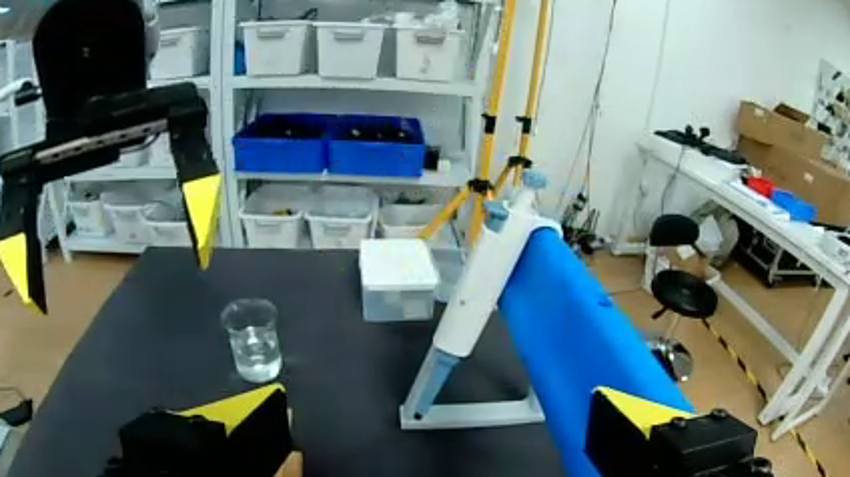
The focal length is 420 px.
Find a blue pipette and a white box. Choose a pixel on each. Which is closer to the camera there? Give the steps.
Blue pipette: pixel (572, 377), depth: about 20.0 cm
White box: pixel (397, 277), depth: about 58.4 cm
Compare the depths: 20.0 < 58.4
Answer: blue pipette
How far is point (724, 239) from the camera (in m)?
2.467
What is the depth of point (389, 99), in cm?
220.4
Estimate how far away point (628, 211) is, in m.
2.638
